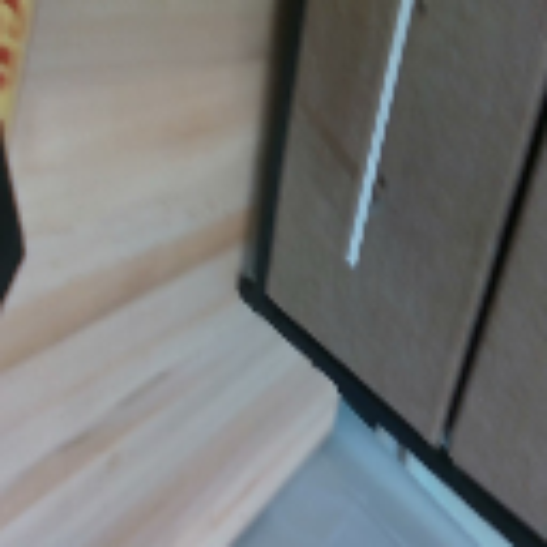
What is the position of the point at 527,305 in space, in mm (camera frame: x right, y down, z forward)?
(181, 18, 380)

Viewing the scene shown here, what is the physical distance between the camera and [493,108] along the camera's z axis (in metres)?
0.370

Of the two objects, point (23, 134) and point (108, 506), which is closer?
point (23, 134)

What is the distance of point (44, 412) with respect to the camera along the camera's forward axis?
0.419 meters

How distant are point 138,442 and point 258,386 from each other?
189 millimetres

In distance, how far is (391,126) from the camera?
16.57 inches

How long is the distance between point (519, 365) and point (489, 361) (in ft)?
0.070

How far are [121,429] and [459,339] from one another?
306mm

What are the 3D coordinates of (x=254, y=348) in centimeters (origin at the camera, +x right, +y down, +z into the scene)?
(-2.4, 6.9, 63.7)

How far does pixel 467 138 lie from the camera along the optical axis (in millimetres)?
385

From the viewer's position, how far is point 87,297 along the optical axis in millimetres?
418

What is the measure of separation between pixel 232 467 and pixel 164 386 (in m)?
0.197

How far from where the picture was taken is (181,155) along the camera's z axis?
17.77 inches

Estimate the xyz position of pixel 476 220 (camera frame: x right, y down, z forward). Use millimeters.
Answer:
(149, -29, 391)

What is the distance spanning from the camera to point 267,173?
20.78 inches

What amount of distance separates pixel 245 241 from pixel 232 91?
129mm

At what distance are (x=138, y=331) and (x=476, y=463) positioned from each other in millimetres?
297

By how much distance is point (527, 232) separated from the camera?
1.216ft

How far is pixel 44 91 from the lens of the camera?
34.1 cm
